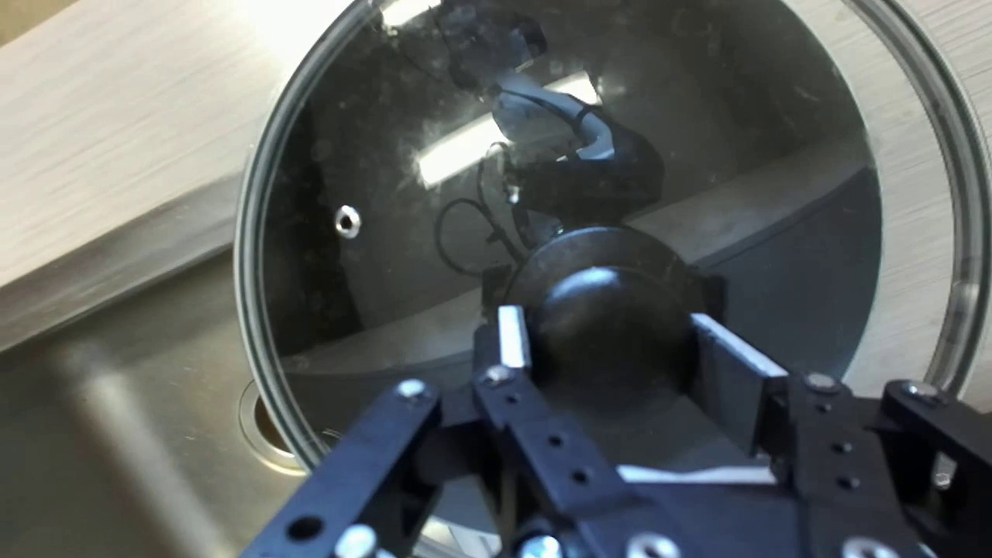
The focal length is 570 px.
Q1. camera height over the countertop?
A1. 12.5 in.

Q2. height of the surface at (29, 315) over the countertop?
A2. 0.0 in.

